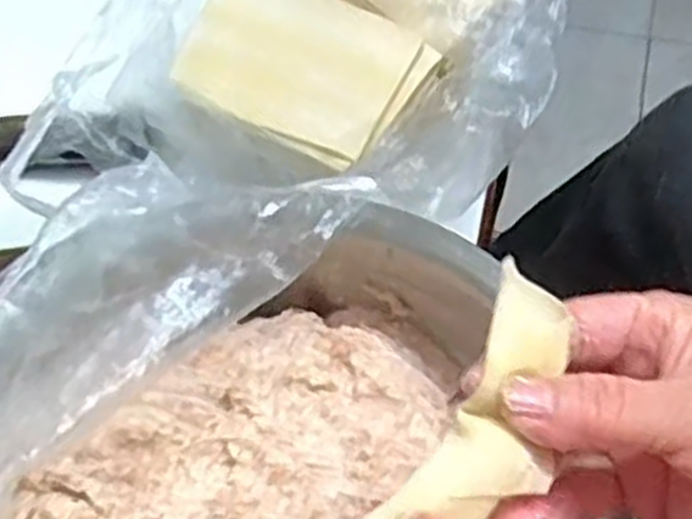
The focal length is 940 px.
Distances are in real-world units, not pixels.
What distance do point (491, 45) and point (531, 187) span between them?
0.553 m

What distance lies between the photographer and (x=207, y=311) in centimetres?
34.8

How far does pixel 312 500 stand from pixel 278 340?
6.9cm

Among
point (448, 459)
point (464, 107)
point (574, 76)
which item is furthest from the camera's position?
point (574, 76)

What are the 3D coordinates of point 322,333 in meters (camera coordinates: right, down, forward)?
(-0.008, 0.031, 0.418)

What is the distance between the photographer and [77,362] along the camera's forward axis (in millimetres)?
341

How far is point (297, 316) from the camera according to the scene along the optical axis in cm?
42.1

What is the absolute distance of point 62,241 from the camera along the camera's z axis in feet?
1.274

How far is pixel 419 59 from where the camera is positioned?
0.473 meters

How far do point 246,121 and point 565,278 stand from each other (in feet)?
0.767

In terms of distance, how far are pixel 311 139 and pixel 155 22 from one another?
4.69 inches

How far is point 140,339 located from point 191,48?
0.631 feet

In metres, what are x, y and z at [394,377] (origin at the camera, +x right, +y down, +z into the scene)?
(0.022, 0.049, 0.403)

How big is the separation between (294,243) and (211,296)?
38 mm

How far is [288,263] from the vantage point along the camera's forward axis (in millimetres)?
366

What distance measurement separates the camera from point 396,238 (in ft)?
1.264

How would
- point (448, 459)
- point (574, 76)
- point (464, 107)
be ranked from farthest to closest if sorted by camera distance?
point (574, 76), point (464, 107), point (448, 459)

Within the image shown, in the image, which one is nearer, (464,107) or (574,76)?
(464,107)

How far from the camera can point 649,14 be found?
3.915 ft

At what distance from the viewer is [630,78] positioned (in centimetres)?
116.2

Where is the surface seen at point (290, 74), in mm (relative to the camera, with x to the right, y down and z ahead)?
(-24, -89, 469)
